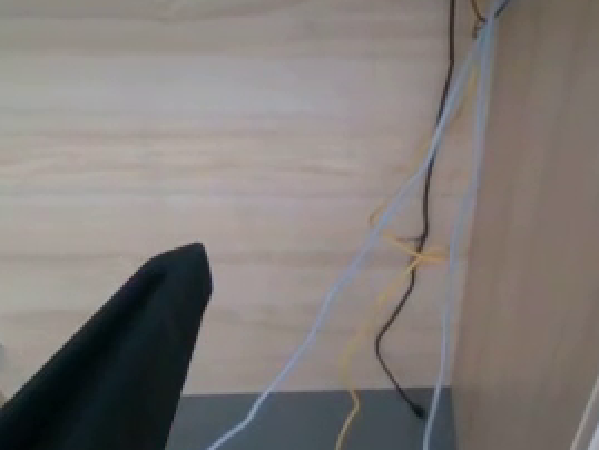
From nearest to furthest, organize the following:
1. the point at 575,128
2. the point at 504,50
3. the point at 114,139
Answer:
1. the point at 575,128
2. the point at 504,50
3. the point at 114,139

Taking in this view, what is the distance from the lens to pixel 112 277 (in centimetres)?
110.7

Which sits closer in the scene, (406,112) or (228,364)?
(406,112)

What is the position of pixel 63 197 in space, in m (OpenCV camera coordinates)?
(-0.286, -0.029, 1.015)

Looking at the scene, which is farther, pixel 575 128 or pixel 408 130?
pixel 408 130

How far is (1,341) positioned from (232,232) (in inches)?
16.72

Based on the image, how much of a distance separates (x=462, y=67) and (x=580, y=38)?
315mm

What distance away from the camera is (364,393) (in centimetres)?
121.6

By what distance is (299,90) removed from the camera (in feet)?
2.901

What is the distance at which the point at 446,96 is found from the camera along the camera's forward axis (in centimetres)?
86.0

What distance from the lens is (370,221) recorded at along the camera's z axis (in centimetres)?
99.8

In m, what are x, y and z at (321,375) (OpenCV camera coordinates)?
(0.037, 0.246, 1.214)

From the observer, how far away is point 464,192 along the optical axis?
3.088 ft

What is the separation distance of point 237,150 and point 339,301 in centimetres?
28.6

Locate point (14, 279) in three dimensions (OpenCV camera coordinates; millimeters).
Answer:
(-381, 80, 1116)

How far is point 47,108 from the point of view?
93.2 cm

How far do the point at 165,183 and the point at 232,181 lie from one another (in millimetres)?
82

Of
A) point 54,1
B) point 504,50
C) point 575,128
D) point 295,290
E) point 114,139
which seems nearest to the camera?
point 575,128

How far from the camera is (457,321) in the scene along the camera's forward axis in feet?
3.619

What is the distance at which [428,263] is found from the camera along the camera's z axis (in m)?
1.022

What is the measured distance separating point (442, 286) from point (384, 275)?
0.281 ft

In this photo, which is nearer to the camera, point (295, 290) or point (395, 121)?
point (395, 121)

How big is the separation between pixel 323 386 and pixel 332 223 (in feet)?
1.144
